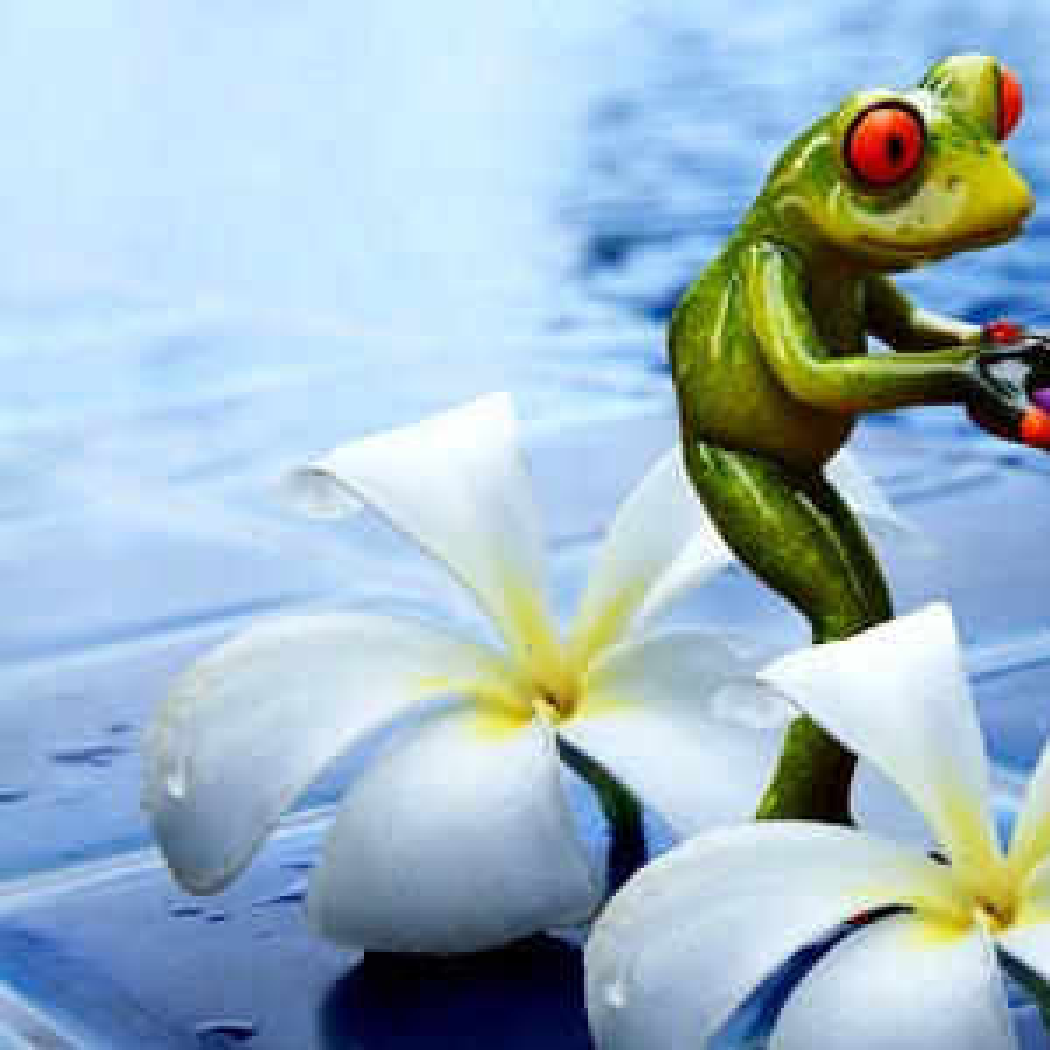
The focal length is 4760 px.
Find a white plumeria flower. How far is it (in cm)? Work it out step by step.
Position in the image: (498, 712)
Edge pixels: (162, 845), (883, 502)
Apparent span = √((883 - 162)² + (845 - 502)²) = 798 px
Actual span ≈ 11.0 cm
Depth = focal length × actual span / apparent span = 4760 × 11.0 / 798 = 65.6 cm
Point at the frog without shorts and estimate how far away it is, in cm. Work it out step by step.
Position in the image: (824, 365)
Edge pixels: (761, 813), (929, 71)
Apparent span = √((929 - 761)² + (813 - 71)²) = 761 px
Actual span ≈ 10.4 cm
Depth = focal length × actual span / apparent span = 4760 × 10.4 / 761 = 65.1 cm
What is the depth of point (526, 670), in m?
0.68
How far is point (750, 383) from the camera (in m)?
0.65
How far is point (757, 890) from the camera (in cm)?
59.4
